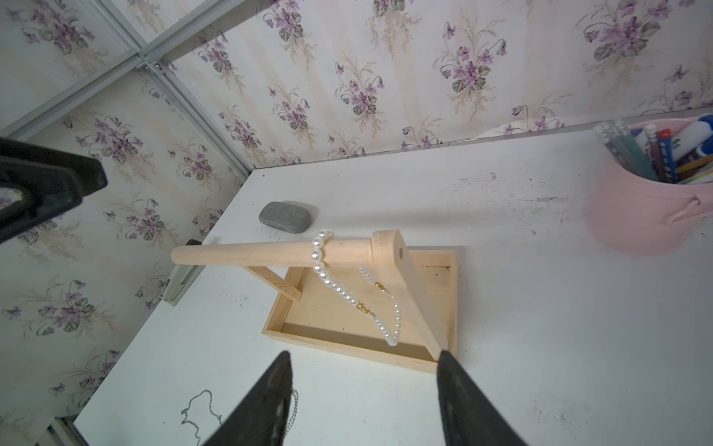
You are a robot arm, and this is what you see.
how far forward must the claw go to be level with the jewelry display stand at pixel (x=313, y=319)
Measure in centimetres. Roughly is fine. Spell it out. twenty-five centimetres
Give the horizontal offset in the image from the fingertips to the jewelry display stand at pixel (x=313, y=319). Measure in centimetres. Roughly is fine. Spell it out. left by eight centimetres
